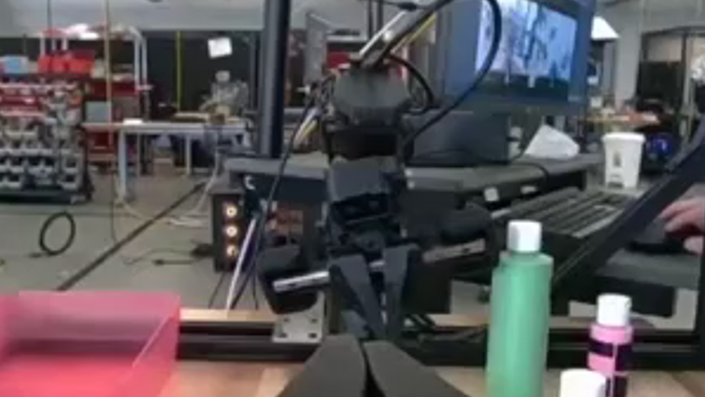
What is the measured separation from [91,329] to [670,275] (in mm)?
620

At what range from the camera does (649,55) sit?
147.98 inches

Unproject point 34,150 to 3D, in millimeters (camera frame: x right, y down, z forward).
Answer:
(-1663, -252, 3883)

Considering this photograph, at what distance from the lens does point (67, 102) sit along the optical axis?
12.773 ft

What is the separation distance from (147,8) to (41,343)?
3.70 metres

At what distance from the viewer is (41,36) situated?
156.02 inches

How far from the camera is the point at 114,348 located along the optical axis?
0.63m

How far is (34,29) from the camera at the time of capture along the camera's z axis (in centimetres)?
398.7

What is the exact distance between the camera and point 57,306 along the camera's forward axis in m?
0.62

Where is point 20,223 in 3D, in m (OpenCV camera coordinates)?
(-1.539, 0.115, 3.421)

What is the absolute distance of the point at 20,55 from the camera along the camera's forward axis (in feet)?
12.79

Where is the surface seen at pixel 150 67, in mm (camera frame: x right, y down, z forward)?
(-1071, -687, 3992)

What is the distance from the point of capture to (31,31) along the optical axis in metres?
3.99

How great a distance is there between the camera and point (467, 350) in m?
0.67
